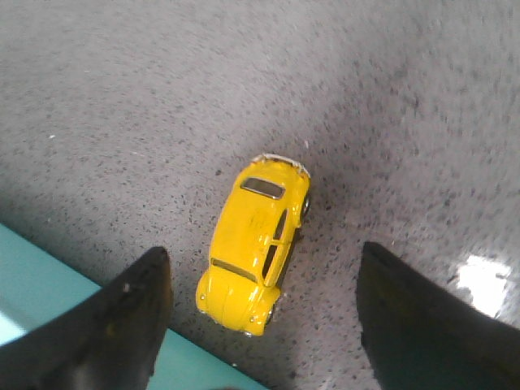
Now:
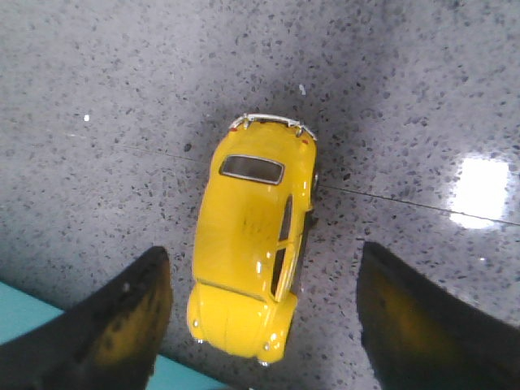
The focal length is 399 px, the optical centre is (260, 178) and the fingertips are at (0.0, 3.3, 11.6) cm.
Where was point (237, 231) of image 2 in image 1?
[246, 225]
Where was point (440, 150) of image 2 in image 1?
[396, 198]
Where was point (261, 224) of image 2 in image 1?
[262, 223]
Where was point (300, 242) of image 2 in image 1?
[288, 249]
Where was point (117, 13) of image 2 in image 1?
[187, 75]
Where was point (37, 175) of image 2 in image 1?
[101, 178]
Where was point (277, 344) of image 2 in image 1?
[260, 322]
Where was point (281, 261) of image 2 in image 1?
[272, 255]
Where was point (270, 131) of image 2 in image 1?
[280, 167]
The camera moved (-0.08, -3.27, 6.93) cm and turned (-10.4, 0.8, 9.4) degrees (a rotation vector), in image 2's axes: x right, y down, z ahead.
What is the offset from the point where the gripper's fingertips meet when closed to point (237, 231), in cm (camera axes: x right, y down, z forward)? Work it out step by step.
In image 1: (246, 225)
Lens distortion: small
With the camera's turn undone = (246, 225) rotated by (10.4, -0.8, -9.4) degrees = (242, 155)
Shift in y = 155 - 231 = -76 px
Pixels from centre = 155 - 178 = -23 px
Depth = (focal length × move down - pixels from centre × move ahead) / shift = (399 × (-3.27) - (-23) × 6.93) / (-76) = (-1304.73 - (-159.39)) / (-76) = -1145.34 / (-76) = 15.1 cm
Right of the camera = (x - centre x) × depth / focal length = (237 - 260) × 15.1 / 399 = -0.9 cm
Down from the camera = (y - centre y) × depth / focal length = (231 - 178) × 15.1 / 399 = 2.0 cm
Offset = (right, down, depth) - fingertips = (-0.9, 2.0, 15.1) - (0.0, 3.3, 11.6) = (-0.9, -1.3, 3.5) cm
Between the fingers? no
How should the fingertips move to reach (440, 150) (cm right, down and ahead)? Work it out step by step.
In image 1: (396, 198)
Lens distortion: small
With the camera's turn undone = (396, 198) rotated by (10.4, -0.8, -9.4) degrees = (387, 103)
Shift in x = 387 - 440 = -53 px
Pixels from centre = 387 - 260 = 127 px
Depth = (focal length × move right - pixels from centre × move ahead) / shift = (399 × (-0.08) - 127 × 6.93) / (-53) = (-31.92 - 880.11) / (-53) = -912.03 / (-53) = 17.2 cm
Right of the camera = (x - centre x) × depth / focal length = (440 - 260) × 17.2 / 399 = 7.8 cm
Down from the camera = (y - centre y) × depth / focal length = (150 - 178) × 17.2 / 399 = -1.2 cm
Offset = (right, down, depth) - fingertips = (7.8, -1.2, 17.2) - (0.0, 3.3, 11.6) = (7.8, -4.5, 5.6) cm
Between the fingers? no
